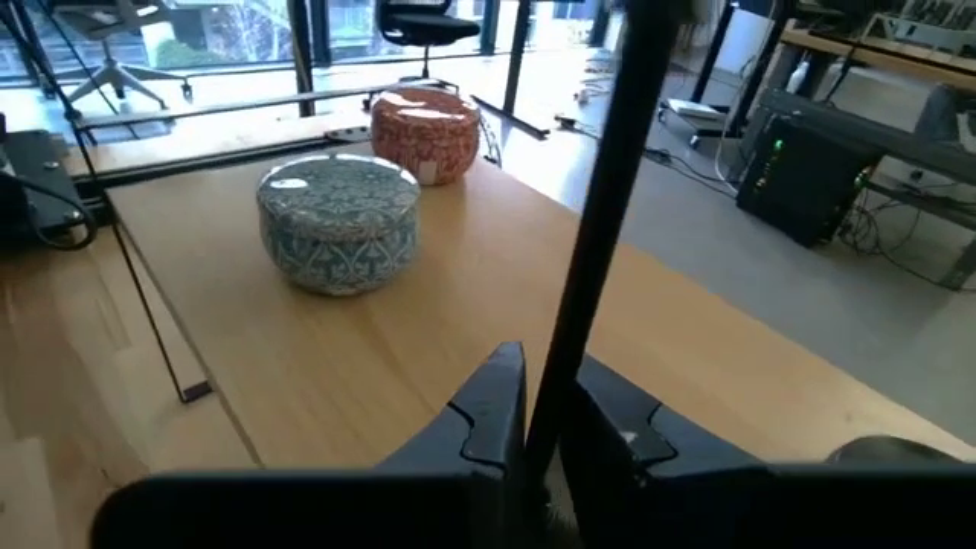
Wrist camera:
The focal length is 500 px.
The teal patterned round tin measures 0.058 m across.
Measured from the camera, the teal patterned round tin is 0.182 m away.
